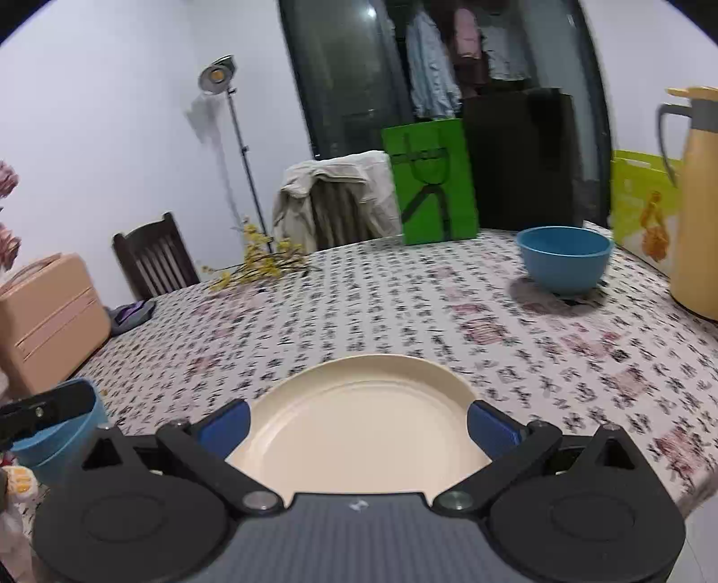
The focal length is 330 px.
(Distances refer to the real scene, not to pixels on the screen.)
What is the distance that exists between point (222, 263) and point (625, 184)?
1898 millimetres

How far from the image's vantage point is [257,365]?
1.406 ft

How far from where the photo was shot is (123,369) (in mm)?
504

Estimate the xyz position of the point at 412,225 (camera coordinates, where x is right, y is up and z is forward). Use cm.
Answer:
(12.0, 22.3, 73.5)

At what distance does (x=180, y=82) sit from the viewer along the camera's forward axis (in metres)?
1.359

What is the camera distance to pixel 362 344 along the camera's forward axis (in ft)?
1.384

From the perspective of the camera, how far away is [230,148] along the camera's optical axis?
1.670 metres

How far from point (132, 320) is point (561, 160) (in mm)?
1068

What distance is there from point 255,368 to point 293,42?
227.6 cm

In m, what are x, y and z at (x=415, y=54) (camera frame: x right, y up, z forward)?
(0.465, 2.269, 2.100)

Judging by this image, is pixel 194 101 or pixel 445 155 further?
pixel 194 101

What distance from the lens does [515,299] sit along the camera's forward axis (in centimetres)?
43.7

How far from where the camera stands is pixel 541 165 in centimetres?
58.8

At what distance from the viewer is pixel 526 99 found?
52.6 centimetres

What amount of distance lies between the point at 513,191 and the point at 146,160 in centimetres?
142.6

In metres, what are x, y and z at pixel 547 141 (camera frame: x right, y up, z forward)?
(0.397, 0.386, 0.550)

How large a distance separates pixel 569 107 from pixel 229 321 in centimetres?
84.7

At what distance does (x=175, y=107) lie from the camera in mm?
1345

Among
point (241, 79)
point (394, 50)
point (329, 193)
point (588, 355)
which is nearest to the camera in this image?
point (588, 355)

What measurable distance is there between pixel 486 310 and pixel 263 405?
1.010 feet

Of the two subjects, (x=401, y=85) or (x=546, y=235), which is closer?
(x=546, y=235)

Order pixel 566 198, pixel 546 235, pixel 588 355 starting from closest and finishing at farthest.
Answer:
pixel 588 355
pixel 546 235
pixel 566 198

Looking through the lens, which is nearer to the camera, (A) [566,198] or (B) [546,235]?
(B) [546,235]
